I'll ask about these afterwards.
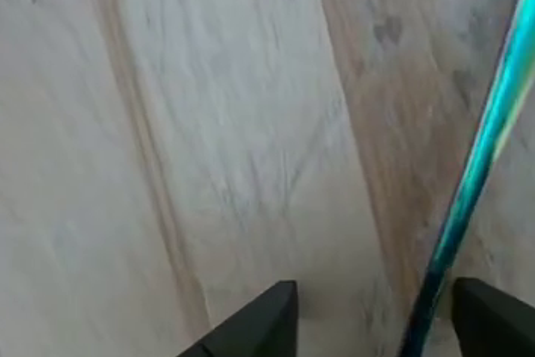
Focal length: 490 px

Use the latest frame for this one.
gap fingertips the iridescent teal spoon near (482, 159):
3.8 centimetres
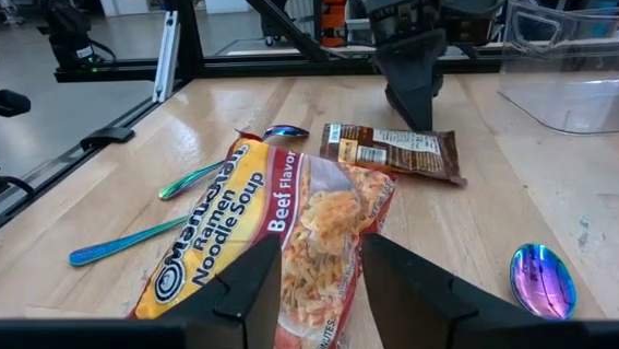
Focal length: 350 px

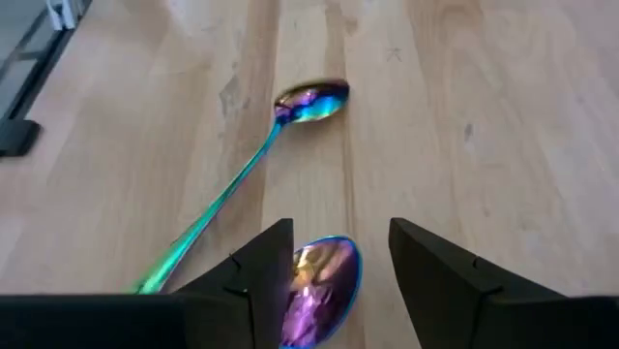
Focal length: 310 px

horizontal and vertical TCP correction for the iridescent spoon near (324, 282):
left: 0.5 centimetres; down: 2.3 centimetres
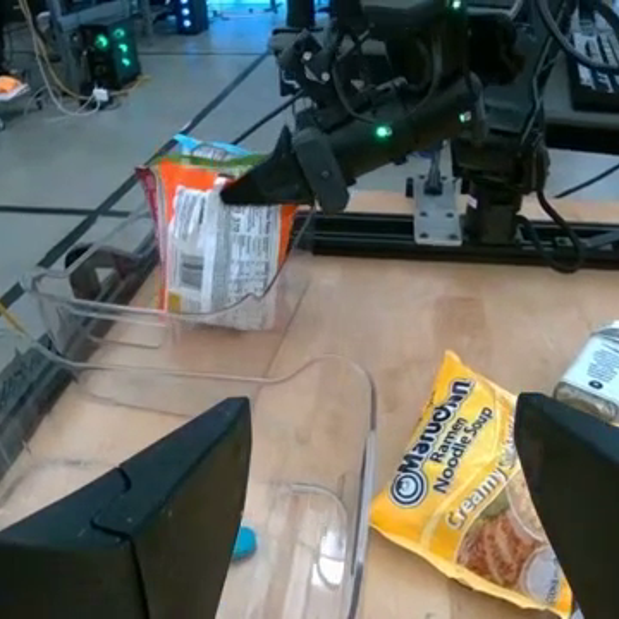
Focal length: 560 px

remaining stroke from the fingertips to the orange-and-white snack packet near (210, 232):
34.7 centimetres
